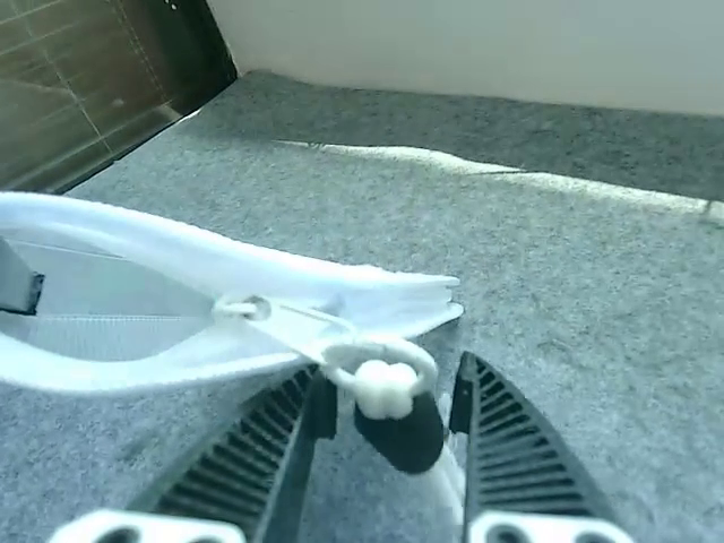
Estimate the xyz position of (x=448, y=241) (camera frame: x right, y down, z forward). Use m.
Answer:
(0.048, -0.020, 0.331)

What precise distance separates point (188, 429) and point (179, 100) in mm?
505

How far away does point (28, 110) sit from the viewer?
21.28 inches

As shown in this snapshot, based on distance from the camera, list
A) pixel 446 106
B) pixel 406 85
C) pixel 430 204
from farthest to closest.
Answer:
pixel 406 85 → pixel 446 106 → pixel 430 204

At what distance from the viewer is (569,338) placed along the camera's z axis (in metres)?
0.26

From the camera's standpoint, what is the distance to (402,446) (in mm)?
125

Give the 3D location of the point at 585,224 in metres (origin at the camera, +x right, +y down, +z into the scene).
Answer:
(0.128, -0.029, 0.310)

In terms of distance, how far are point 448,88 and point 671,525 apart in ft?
1.31

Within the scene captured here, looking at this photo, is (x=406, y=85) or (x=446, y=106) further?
(x=406, y=85)

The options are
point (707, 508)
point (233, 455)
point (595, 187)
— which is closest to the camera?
point (233, 455)

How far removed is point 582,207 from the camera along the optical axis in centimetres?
32.2

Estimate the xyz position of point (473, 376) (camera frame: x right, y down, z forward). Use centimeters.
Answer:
(2.3, 2.4, 12.0)

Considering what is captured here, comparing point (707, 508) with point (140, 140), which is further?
point (140, 140)

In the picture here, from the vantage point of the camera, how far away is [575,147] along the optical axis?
369mm

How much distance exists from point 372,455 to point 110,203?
15.77 inches

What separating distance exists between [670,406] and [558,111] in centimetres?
26.8

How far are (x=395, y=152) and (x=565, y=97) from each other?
144 millimetres

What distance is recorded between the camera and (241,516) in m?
0.08

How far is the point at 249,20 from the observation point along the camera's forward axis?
1.942 ft

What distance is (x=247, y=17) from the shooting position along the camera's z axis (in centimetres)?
59.0

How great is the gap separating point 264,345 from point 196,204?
1.162ft

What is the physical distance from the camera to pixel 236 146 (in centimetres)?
52.1

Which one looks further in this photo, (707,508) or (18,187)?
(18,187)
